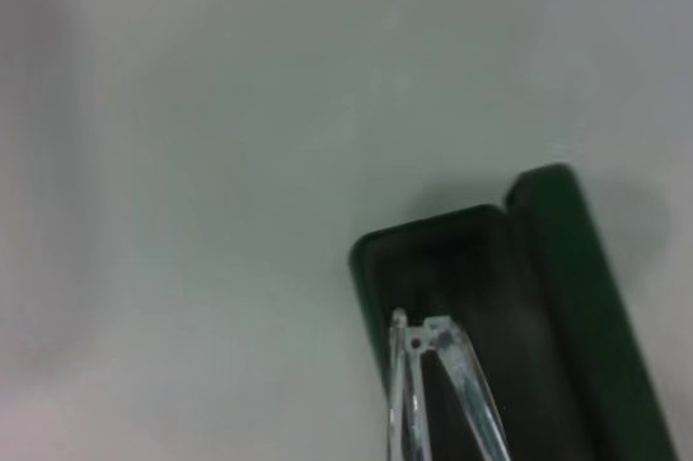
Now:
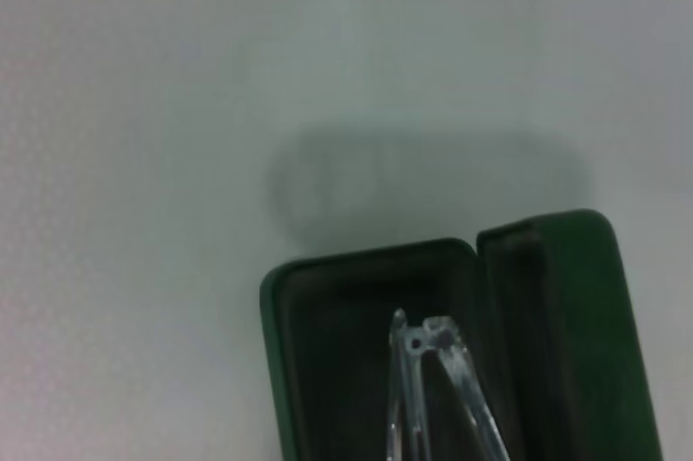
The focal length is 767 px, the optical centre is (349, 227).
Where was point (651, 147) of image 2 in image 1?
[651, 116]
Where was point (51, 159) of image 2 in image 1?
[193, 180]
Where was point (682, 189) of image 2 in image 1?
[682, 147]
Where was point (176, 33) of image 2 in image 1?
[266, 83]
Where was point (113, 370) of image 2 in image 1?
[250, 319]
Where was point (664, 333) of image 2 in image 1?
[679, 263]
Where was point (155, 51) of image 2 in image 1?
[253, 97]
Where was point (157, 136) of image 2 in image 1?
[261, 156]
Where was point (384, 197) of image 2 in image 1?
[431, 180]
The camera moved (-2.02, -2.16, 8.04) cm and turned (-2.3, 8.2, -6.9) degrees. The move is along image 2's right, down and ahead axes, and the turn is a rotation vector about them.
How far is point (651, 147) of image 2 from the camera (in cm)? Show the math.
Match in image 1: (651, 116)
Lens distortion: small
With the camera's turn undone = (651, 116) rotated by (2.3, -8.2, 6.9) degrees = (544, 119)
Parallax in x = 544 − 651 = -107 px
Pixels from centre = 544 − 349 = 195 px
Depth = (focal length × move right − pixels from centre × move ahead) / parallax = (767 × (-2.02) − 195 × 8.04) / (-107) = (-1549.34 − 1567.8) / (-107) = -3117.14 / (-107) = 29.1 cm
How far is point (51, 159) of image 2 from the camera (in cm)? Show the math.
Match in image 1: (193, 180)
Lens distortion: small
With the camera's turn undone = (193, 180) rotated by (2.3, -8.2, 6.9) degrees = (83, 120)
Parallax in y = 120 − 159 = -39 px
Pixels from centre = 120 − 227 = -107 px
Depth = (focal length × move down − pixels from centre × move ahead) / parallax = (767 × (-2.16) − (-107) × 8.04) / (-39) = (-1656.72 − (-860.28)) / (-39) = -796.44 / (-39) = 20.4 cm
